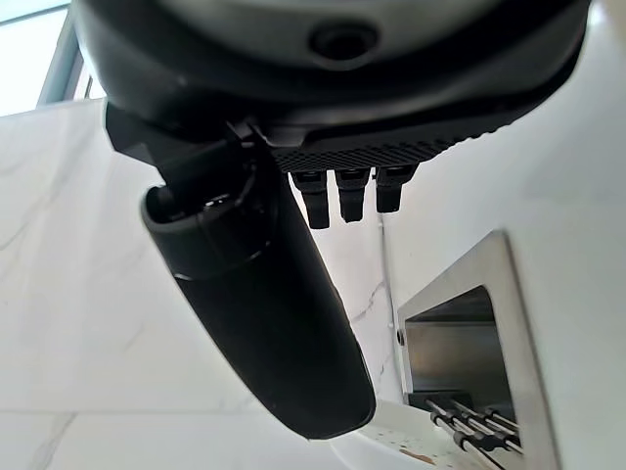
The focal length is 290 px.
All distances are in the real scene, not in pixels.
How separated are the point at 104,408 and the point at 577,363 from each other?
2.411ft

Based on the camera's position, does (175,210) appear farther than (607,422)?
No

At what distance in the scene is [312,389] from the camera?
0.250ft

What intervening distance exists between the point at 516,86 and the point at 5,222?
105.4 cm

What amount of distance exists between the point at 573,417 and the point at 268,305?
0.411 ft

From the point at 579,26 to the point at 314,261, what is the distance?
61 mm

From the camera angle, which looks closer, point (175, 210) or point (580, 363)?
point (175, 210)

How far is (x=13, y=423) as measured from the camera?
577 millimetres

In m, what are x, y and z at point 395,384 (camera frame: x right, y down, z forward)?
(0.150, 0.246, 0.528)

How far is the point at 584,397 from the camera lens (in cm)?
10.2

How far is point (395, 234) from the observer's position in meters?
0.506

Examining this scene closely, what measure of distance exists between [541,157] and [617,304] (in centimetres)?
6.0

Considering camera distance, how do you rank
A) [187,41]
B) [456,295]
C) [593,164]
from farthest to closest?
[456,295], [593,164], [187,41]

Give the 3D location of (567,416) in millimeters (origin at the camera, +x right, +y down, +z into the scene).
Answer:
(97, 64, 110)

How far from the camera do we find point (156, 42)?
0.041 metres

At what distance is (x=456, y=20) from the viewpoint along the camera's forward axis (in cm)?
3.8

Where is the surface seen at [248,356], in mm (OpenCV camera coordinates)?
(-15, 26, 69)

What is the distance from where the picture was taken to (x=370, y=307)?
1.888 feet

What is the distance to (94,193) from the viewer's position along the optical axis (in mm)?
717

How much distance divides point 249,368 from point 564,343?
11.7 centimetres

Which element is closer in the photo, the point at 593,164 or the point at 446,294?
the point at 593,164

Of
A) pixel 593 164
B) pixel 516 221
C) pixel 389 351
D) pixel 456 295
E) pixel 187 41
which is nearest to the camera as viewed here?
pixel 187 41

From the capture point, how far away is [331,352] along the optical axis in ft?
0.243
